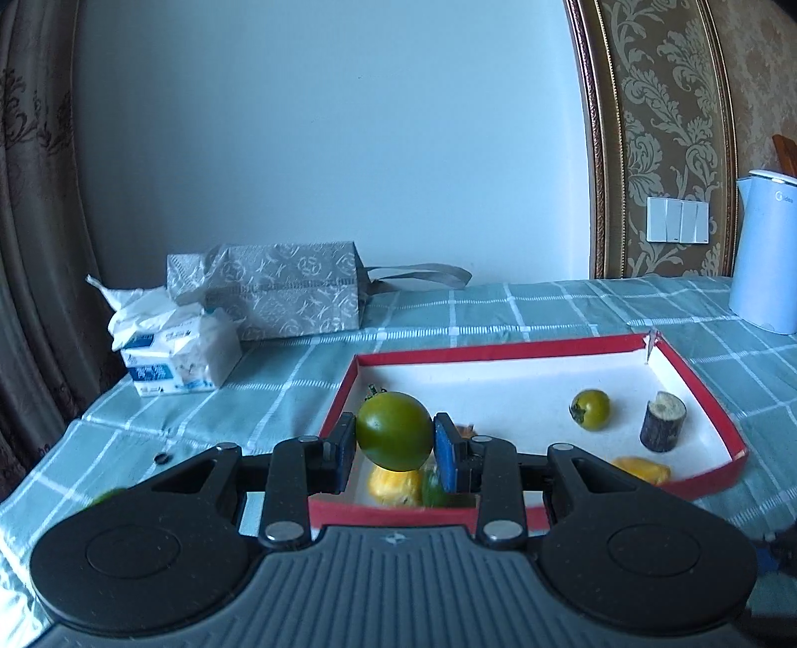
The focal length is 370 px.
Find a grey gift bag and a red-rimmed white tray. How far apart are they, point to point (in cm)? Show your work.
Grey gift bag: at (278, 291), depth: about 49.3 cm
Red-rimmed white tray: at (516, 392), depth: about 33.0 cm
Difference across the image: about 29.4 cm
Depth difference = 49.3 - 33.0 = 16.3 cm
Total distance = sqrt(difference across the image^2 + depth difference^2) = sqrt(29.4^2 + 16.3^2) = 33.6 cm
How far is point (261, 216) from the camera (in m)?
0.756
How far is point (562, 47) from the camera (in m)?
0.510
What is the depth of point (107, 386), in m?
0.799
